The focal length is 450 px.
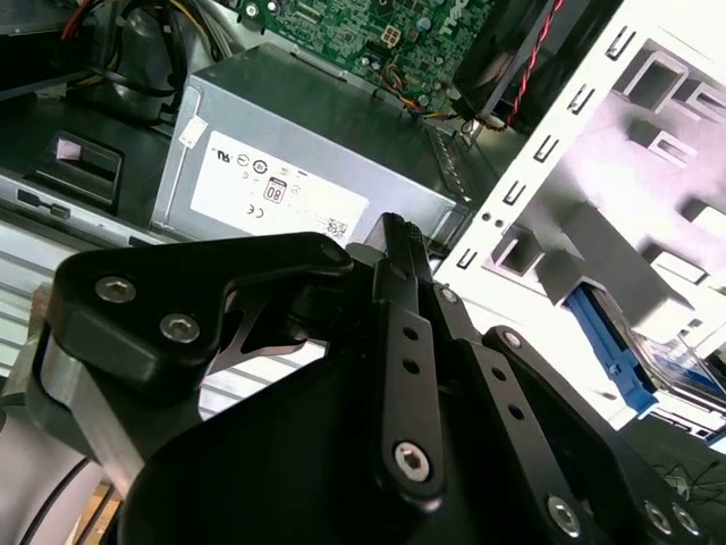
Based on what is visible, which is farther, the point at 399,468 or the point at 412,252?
the point at 412,252

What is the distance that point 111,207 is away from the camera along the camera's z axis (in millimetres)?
220

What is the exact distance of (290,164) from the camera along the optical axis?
0.207 m

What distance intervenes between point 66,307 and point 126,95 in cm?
32.4

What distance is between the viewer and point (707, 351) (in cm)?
45.9

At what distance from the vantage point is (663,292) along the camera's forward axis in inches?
10.21

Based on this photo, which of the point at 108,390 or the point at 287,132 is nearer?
the point at 108,390

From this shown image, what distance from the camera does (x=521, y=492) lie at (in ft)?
0.215

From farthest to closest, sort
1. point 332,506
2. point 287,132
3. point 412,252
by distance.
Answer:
1. point 287,132
2. point 412,252
3. point 332,506

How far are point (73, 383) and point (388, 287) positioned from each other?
6.8cm

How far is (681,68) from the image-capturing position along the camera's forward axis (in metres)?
0.283

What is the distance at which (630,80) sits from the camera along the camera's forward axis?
29.1 cm

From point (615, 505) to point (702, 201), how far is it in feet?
1.256

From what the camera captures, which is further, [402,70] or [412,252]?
[402,70]

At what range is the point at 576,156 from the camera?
35.3 cm

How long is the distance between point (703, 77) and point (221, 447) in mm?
389

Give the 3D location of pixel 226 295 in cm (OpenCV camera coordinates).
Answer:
(-2.6, 0.5, 8.6)

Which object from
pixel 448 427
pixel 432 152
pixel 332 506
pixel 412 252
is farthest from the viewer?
pixel 432 152

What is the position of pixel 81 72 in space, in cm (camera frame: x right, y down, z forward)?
(-19.7, -13.9, 31.1)

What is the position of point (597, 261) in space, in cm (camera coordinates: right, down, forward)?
(17.4, -0.6, 33.1)

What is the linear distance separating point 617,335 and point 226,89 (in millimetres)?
301

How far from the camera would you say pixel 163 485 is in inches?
2.14

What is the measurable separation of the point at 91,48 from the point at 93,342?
0.327 m
